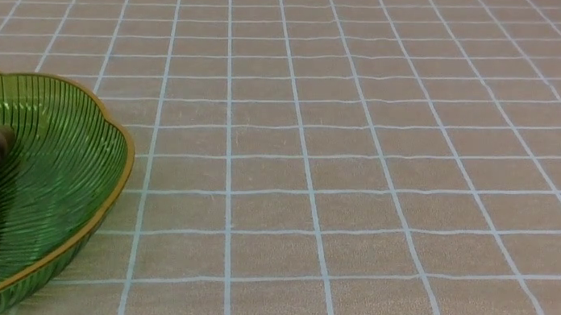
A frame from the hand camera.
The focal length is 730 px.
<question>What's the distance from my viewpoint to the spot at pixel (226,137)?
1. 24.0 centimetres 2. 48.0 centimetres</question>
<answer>2. 48.0 centimetres</answer>
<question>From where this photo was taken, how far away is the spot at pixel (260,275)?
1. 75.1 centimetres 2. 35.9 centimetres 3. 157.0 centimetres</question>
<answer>2. 35.9 centimetres</answer>
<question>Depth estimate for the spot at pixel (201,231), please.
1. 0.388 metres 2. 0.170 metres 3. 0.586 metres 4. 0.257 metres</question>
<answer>1. 0.388 metres</answer>
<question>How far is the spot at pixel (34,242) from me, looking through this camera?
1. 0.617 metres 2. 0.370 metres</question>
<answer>2. 0.370 metres</answer>
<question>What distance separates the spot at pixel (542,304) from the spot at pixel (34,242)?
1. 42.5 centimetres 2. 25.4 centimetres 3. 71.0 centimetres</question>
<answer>2. 25.4 centimetres</answer>
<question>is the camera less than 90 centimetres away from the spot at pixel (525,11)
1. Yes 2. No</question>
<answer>1. Yes</answer>
